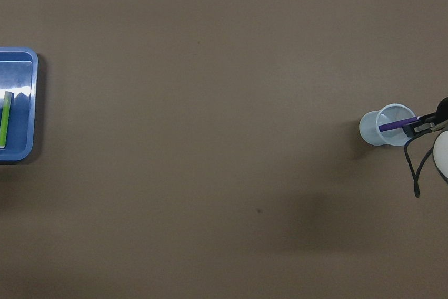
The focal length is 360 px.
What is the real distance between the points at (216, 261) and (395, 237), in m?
0.423
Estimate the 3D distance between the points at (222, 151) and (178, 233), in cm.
21.9
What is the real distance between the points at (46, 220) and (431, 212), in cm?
90.2
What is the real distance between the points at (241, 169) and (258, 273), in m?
0.238
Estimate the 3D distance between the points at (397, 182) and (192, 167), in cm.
49.1
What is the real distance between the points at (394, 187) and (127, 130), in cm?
65.2
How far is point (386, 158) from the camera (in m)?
0.870
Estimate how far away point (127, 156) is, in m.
0.862
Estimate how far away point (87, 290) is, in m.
0.818
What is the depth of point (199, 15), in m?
0.921
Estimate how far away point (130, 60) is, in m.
0.898
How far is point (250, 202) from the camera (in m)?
0.852
